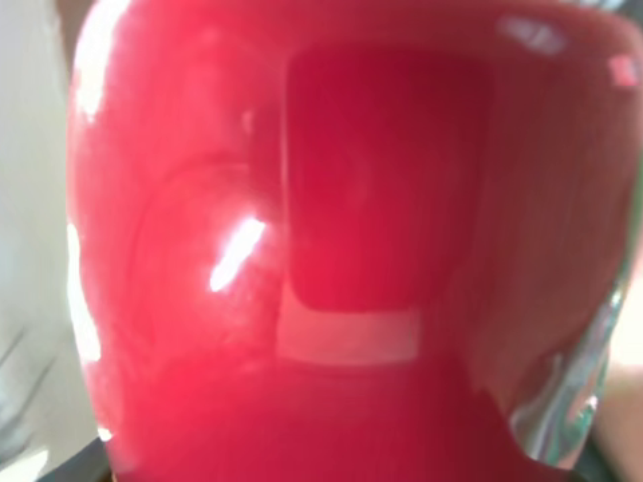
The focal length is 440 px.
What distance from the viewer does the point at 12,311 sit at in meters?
2.38

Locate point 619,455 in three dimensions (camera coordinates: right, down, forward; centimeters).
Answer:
(27.2, 19.6, 39.4)

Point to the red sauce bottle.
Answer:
(350, 241)

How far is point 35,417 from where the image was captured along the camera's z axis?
2.61m

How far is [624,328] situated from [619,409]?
7.4 cm

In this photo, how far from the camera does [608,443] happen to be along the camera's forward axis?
0.41 meters

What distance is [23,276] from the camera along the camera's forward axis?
239.9 centimetres

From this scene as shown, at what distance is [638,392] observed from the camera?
0.38 m

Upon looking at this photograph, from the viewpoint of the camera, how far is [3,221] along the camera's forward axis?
2224mm

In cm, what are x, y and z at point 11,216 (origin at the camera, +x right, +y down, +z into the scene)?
(-162.3, -13.0, 224.2)

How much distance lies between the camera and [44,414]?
8.801 feet

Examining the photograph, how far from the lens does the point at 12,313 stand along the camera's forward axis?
7.820 feet
